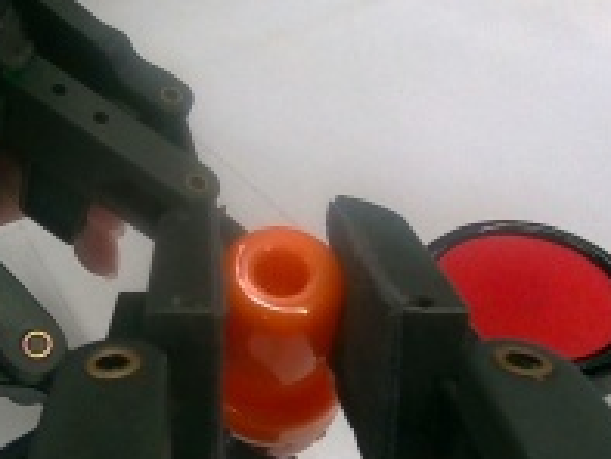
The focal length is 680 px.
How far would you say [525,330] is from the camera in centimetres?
20.7

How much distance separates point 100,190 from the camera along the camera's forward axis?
5.77 inches

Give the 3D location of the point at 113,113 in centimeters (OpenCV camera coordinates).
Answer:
(-4.2, -2.6, 14.4)

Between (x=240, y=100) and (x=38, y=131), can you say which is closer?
(x=38, y=131)

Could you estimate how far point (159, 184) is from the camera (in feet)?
0.456

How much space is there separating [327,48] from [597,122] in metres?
0.149

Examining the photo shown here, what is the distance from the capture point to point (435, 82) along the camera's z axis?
0.354 m

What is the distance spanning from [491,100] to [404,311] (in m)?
0.286

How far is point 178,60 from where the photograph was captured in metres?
0.389

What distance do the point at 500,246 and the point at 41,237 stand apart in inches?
6.93

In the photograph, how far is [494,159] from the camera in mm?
298

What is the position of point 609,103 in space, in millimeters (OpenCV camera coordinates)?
(138, -58, 329)

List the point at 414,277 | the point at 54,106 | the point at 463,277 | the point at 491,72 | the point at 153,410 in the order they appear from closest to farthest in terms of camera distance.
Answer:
1. the point at 153,410
2. the point at 414,277
3. the point at 54,106
4. the point at 463,277
5. the point at 491,72

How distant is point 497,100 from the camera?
13.23 inches

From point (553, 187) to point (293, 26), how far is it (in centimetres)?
20.2

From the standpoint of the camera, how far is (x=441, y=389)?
7.3 centimetres

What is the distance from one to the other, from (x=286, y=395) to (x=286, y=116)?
0.253 meters

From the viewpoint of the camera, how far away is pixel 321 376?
9.5 centimetres

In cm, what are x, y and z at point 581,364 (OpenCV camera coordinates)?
(7.4, 3.7, 19.6)

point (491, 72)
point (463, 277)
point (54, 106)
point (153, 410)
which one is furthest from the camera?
point (491, 72)

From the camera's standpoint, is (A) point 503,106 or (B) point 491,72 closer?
(A) point 503,106

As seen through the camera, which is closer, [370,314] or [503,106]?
[370,314]

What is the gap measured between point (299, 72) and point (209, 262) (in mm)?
305
